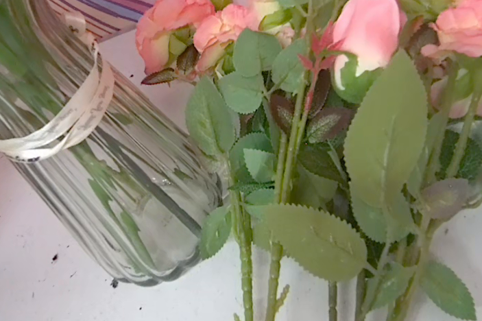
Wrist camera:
For a 1 cm opening, is the green leaf at pixel (323, 243) narrow enough? Write 1 for yes and 0 for no.
=> 0
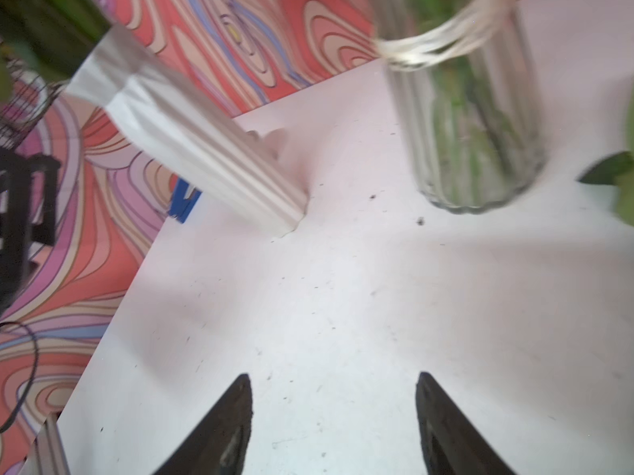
For a 5.4 cm opening, is the white vase at pixel (168, 118) narrow enough? Write 1 for yes and 0 for no.
=> 0
